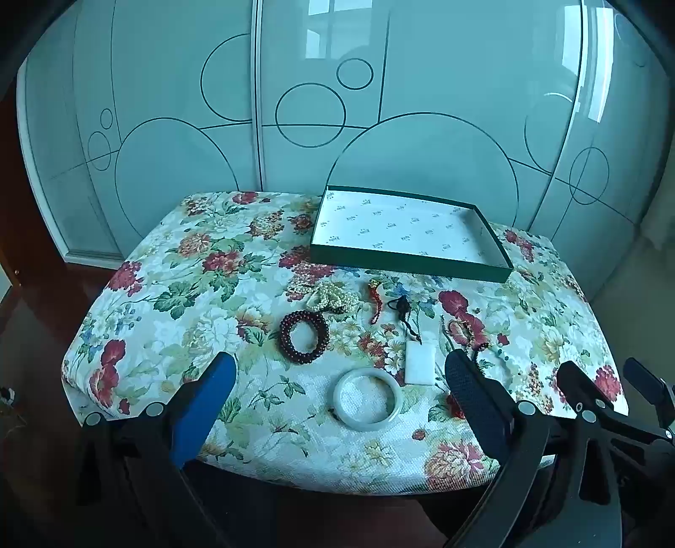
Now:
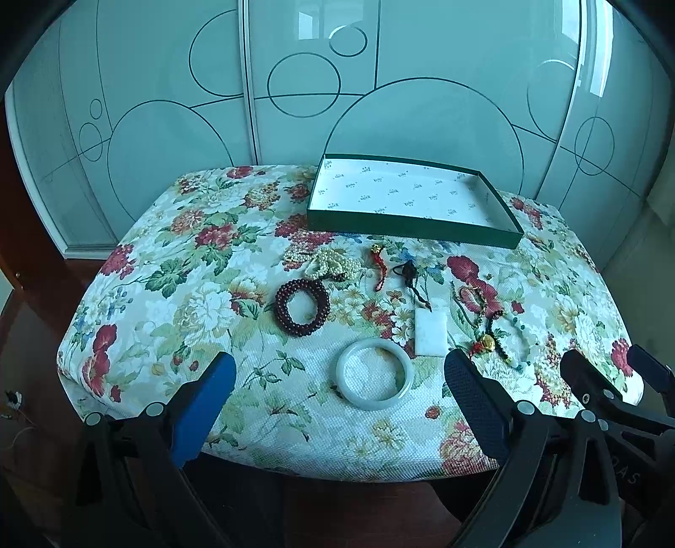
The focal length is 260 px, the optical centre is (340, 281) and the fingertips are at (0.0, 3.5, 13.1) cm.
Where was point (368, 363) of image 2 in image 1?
[362, 390]
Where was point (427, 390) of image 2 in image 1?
[414, 415]
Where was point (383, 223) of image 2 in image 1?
[381, 259]
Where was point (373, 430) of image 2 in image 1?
[365, 448]
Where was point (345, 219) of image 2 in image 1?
[346, 254]
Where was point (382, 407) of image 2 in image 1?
[374, 429]
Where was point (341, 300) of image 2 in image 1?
[340, 331]
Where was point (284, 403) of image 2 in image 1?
[286, 422]
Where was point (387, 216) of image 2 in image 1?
[385, 252]
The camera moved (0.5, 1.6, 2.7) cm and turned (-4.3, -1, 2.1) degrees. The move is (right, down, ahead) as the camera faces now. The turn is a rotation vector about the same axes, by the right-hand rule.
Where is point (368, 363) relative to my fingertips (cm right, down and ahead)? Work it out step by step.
Match in image 1: (362, 390)
Lens distortion: small
With the camera's turn undone = (362, 390) rotated by (4.3, 1, -2.1) degrees = (369, 367)
Shift in y = 367 - 363 = 4 px, too small to triangulate
Depth: about 23.2 cm
Right of the camera: about 2.6 cm
Down from the camera: about 7.6 cm
Offset = (right, down, depth) - fingertips = (2.6, 7.6, 23.2) - (0.0, 3.5, 13.1) = (2.6, 4.1, 10.1) cm
Is that point where the fingertips would close? no
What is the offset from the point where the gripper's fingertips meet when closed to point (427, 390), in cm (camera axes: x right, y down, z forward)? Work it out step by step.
Match in image 1: (414, 415)
Lens distortion: too large to triangulate
Depth: about 21.3 cm
Right of the camera: about 7.9 cm
Down from the camera: about 10.0 cm
Offset = (right, down, depth) - fingertips = (7.9, 10.0, 21.3) - (0.0, 3.5, 13.1) = (7.9, 6.5, 8.2) cm
Is that point where the fingertips would close? no
